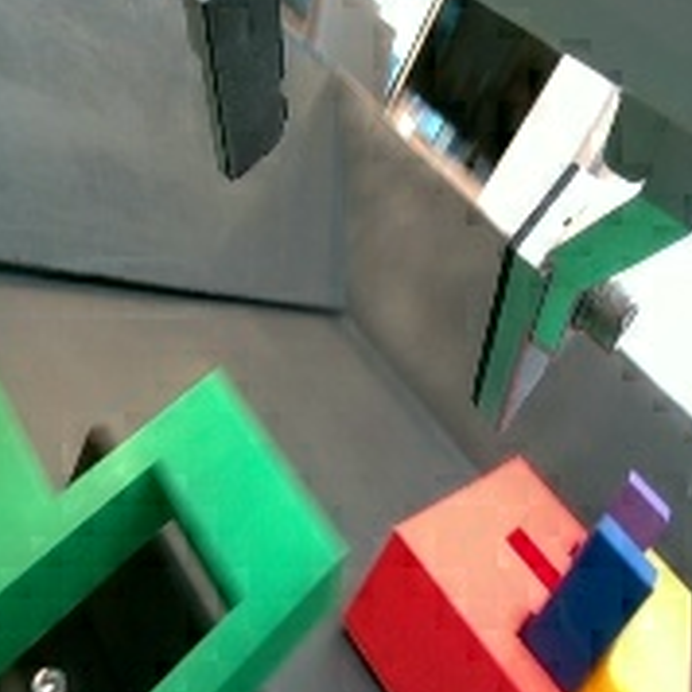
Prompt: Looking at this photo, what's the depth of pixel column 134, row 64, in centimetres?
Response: 42.1 cm from the camera.

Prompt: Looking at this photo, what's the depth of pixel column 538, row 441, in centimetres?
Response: 55.4 cm from the camera.

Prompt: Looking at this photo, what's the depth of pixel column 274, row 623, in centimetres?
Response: 15.5 cm from the camera.

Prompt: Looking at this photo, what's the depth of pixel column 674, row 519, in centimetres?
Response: 50.3 cm from the camera.

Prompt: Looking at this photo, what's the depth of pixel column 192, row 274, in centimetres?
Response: 44.7 cm from the camera.

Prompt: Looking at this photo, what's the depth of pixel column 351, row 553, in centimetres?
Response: 35.5 cm from the camera.

